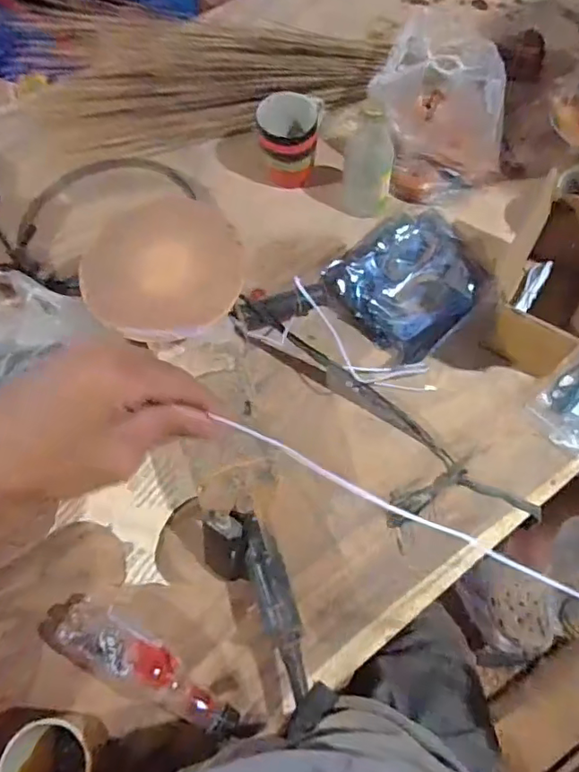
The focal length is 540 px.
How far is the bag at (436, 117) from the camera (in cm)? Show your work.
Opposite edges: (429, 9), (429, 203)
Physical span ≈ 28.4 cm
Span in the image = 203 - 9 = 194 px
Distance = focal length · physical span / span in the image = 540 · 28.4 / 194 = 79.1 cm
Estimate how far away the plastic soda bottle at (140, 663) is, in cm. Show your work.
Opposite edges: (50, 608), (234, 730)
Physical span ≈ 22.8 cm
Span in the image = √((234 - 50)² + (730 - 608)²) = 221 px
Distance = focal length · physical span / span in the image = 540 · 22.8 / 221 = 55.7 cm
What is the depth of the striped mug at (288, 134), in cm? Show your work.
Opposite edges: (288, 91), (288, 189)
Physical span ≈ 14.2 cm
Span in the image = 189 - 91 = 98 px
Distance = focal length · physical span / span in the image = 540 · 14.2 / 98 = 78.2 cm
